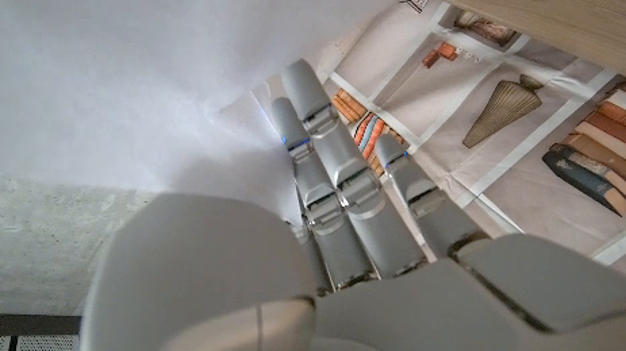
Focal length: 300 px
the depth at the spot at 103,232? The range from the camera to the spot at 103,232 is 1.007m.
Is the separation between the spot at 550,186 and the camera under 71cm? yes
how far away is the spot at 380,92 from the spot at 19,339 The 3D distance between the spot at 19,339 and the spot at 380,92 comes to 1.407m.
